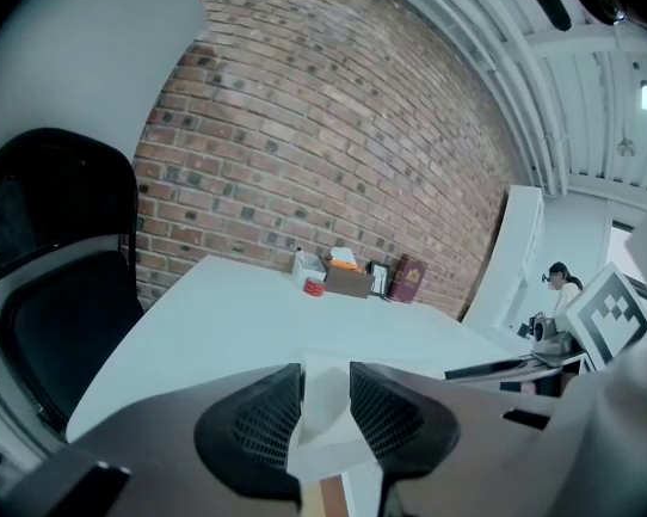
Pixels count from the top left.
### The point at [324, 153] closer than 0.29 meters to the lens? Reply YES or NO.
NO

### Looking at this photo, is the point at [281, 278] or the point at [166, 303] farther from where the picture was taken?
The point at [281, 278] is further.

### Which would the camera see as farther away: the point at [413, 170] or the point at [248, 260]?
Looks like the point at [413, 170].

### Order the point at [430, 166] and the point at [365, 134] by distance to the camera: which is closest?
The point at [365, 134], it seems.

